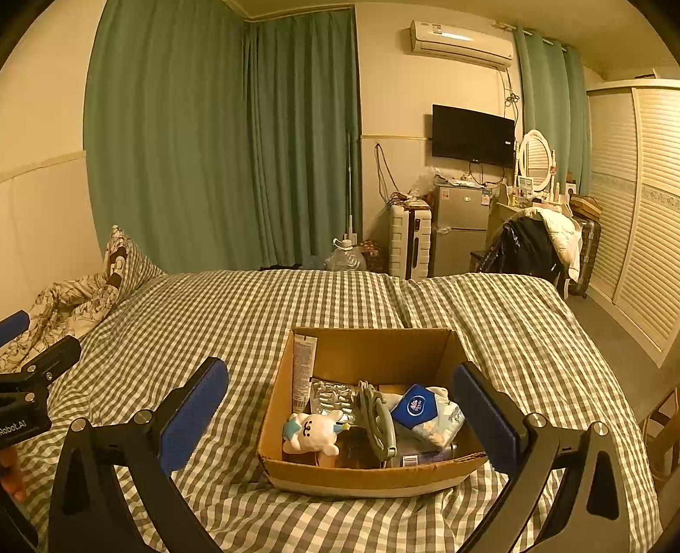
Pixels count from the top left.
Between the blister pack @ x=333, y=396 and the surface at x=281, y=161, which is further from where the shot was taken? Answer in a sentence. Ranking the surface at x=281, y=161 and the blister pack @ x=333, y=396 by depth, the farther comes out as the surface at x=281, y=161.
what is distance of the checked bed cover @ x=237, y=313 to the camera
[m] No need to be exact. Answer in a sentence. Looking through the camera, the checked bed cover @ x=237, y=313 is about 0.55 metres away.
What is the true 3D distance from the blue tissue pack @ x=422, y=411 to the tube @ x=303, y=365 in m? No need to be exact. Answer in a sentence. The distance from the blue tissue pack @ x=422, y=411 to the tube @ x=303, y=365 is 0.15 metres.
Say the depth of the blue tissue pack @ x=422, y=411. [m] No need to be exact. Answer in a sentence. Seen from the camera, the blue tissue pack @ x=422, y=411 lies at a depth of 0.25 metres.
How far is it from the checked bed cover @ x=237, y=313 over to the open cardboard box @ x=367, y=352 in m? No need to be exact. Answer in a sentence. The checked bed cover @ x=237, y=313 and the open cardboard box @ x=367, y=352 are 0.33 metres apart.
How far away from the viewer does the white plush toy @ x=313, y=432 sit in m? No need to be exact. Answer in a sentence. The distance between the lens and the white plush toy @ x=313, y=432 is 0.25 metres.
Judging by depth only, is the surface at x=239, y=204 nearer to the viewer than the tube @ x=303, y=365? Nope.
